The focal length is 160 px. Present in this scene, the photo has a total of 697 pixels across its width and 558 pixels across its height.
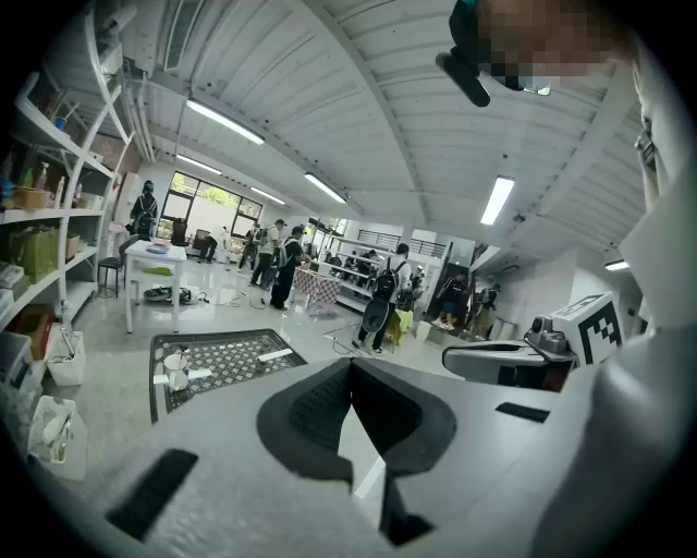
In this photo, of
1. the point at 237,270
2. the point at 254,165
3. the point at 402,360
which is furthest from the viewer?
the point at 237,270

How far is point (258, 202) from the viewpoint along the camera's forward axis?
5.113 meters

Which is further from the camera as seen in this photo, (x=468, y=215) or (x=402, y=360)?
(x=468, y=215)

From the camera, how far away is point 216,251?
4.586m

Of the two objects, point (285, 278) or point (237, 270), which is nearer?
point (285, 278)

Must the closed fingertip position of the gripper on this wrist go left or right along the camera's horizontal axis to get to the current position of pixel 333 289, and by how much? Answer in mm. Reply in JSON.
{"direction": "left", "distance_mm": 313}

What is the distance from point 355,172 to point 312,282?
7.617 feet

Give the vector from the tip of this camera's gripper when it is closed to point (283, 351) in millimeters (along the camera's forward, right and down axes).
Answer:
(638, -332, 319)

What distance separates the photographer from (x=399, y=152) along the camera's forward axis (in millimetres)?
1786

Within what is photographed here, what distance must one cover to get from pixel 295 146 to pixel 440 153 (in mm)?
2352

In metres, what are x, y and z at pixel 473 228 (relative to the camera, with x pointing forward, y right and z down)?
(3.341, 3.015, -1.182)

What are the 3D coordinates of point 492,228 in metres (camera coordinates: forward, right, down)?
(2.926, 3.249, -1.101)

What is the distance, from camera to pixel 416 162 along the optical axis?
2.070 metres

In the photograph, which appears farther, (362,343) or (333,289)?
(333,289)

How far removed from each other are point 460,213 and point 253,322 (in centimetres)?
437.2

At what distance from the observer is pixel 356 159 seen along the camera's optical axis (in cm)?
245.2

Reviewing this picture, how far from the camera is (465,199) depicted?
2380 mm

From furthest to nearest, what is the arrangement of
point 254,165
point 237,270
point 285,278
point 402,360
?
point 237,270 → point 254,165 → point 285,278 → point 402,360

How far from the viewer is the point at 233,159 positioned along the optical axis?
3.052m

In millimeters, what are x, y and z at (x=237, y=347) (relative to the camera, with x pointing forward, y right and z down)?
(644, -513, 326)

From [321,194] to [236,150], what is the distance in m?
2.449

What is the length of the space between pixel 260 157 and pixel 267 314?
3.321 m

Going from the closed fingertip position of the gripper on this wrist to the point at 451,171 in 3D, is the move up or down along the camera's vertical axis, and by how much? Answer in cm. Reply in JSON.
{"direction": "up", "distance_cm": 162.0}

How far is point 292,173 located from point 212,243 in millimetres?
3394

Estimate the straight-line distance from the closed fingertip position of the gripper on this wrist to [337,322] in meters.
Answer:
3.161

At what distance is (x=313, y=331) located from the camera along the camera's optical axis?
247.4 cm

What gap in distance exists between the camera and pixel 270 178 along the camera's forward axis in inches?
154.24
